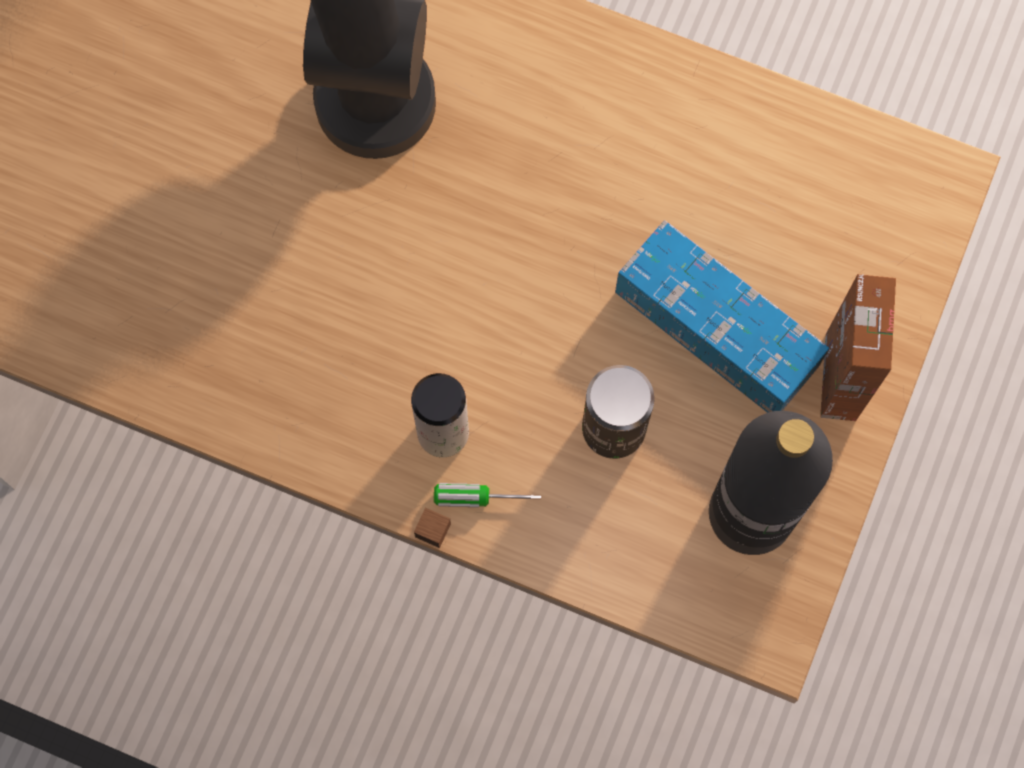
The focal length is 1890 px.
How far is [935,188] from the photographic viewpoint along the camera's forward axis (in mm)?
2017

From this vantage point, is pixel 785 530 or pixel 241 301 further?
pixel 241 301

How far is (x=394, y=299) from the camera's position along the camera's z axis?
1.983 m

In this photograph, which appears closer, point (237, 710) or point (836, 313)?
point (836, 313)

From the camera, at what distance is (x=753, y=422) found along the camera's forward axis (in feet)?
5.580

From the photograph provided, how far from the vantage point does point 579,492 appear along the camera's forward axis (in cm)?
192.6

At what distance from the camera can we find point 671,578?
6.239 feet

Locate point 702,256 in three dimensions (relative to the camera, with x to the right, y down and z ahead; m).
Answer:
(0.194, -0.130, 1.927)

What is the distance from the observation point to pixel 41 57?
6.754 feet

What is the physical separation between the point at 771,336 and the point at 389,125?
0.460 m

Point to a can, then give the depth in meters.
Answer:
(617, 411), 1.823 meters

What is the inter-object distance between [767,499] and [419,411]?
1.144 feet

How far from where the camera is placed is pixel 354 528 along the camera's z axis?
2851mm

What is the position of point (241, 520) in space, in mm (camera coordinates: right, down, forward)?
(-408, 206, 2855)

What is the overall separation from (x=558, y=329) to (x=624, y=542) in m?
0.235

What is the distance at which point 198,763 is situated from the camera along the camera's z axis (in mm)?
2756

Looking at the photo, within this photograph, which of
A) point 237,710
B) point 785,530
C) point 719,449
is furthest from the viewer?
point 237,710

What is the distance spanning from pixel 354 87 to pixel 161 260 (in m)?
0.289
